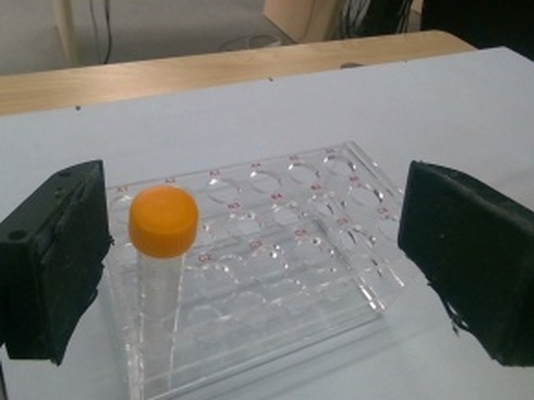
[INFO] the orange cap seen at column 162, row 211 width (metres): 0.019
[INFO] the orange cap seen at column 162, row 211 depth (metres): 0.119
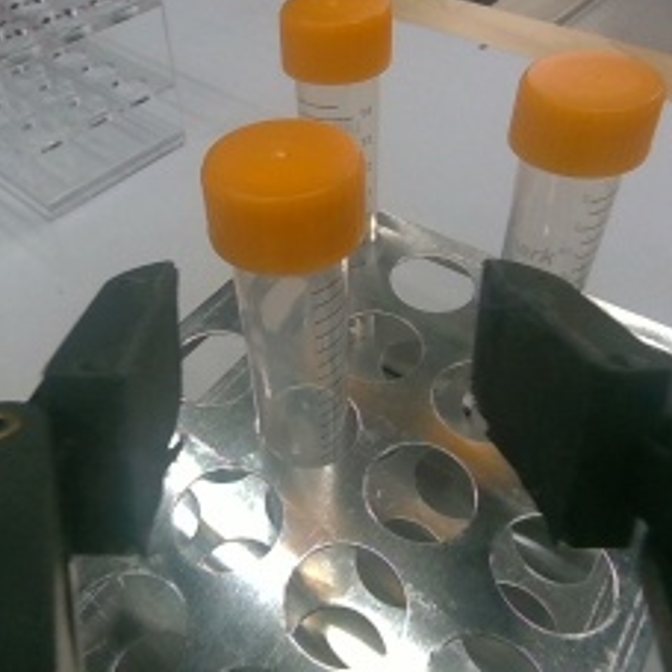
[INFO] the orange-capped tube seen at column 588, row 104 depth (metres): 0.093
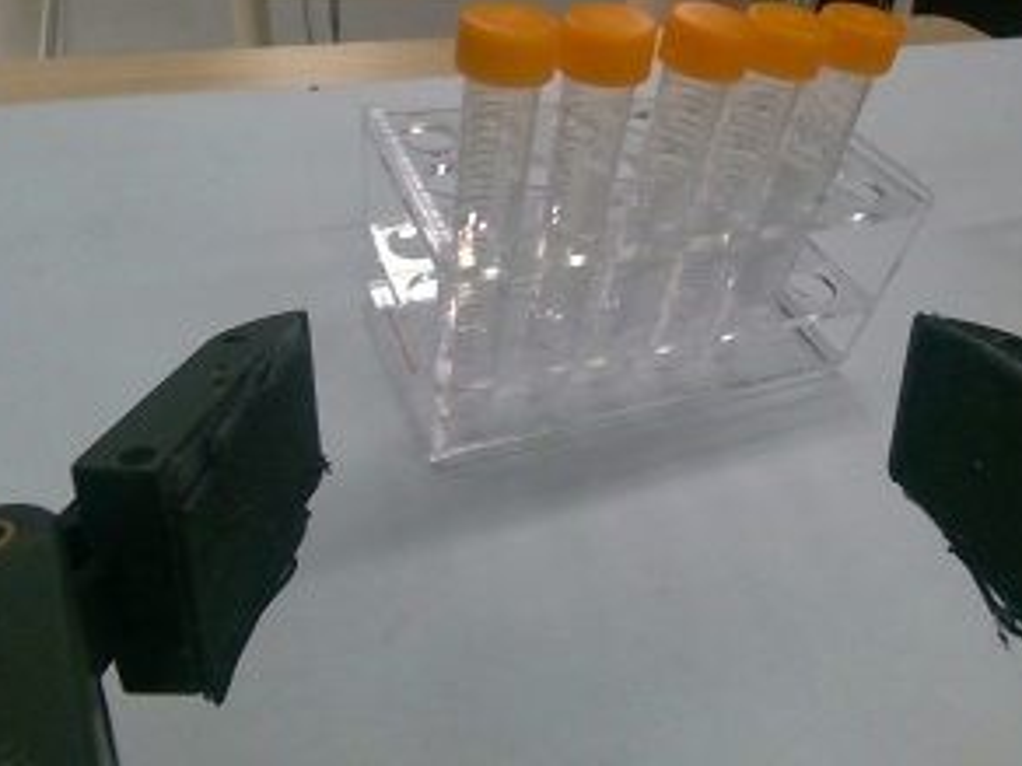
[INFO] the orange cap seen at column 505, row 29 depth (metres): 0.149
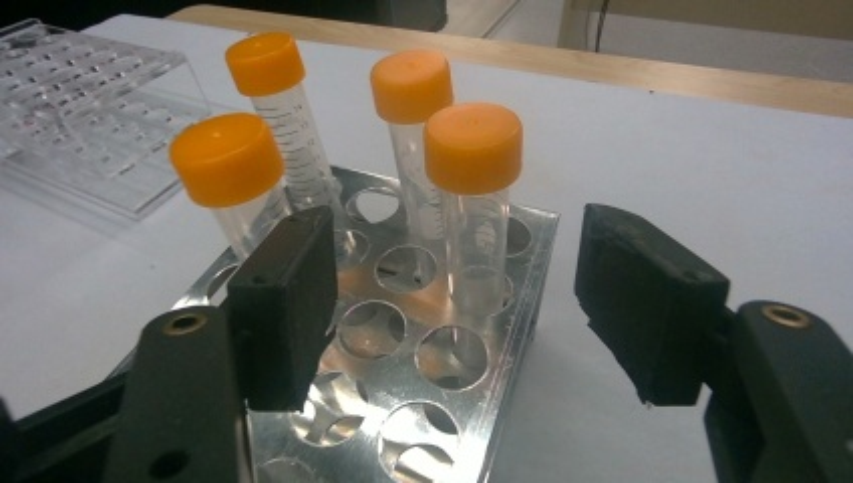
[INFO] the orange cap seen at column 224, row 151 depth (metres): 0.085
